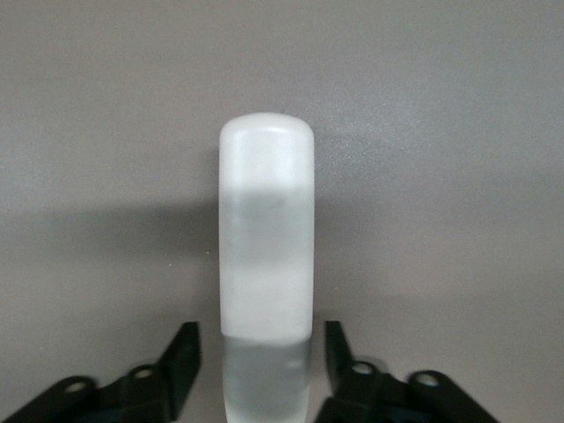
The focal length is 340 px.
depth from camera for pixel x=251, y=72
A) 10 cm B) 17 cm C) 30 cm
B
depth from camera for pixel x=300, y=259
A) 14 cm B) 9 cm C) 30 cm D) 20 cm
A
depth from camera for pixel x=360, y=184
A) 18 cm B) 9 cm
A
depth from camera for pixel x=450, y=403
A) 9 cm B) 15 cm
A
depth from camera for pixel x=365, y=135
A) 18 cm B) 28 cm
A
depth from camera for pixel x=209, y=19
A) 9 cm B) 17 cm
B
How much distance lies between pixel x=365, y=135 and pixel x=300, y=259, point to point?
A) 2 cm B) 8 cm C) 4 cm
B
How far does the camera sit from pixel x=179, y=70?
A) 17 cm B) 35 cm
A
